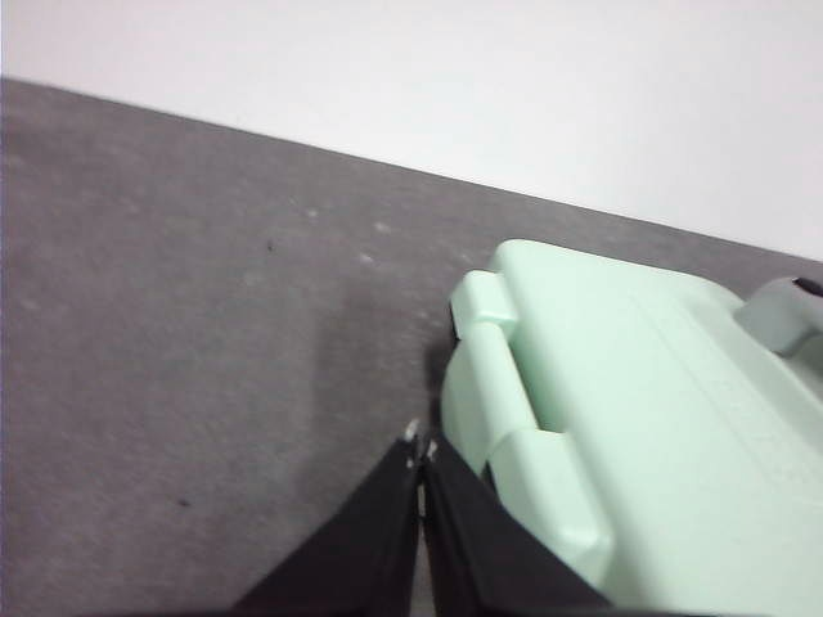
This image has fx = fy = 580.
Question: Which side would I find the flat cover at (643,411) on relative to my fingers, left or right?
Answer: right

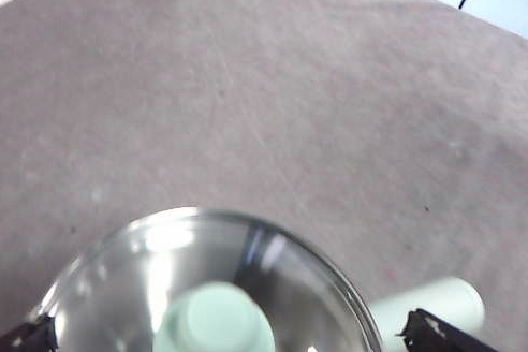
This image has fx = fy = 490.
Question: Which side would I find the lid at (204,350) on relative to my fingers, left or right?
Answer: left

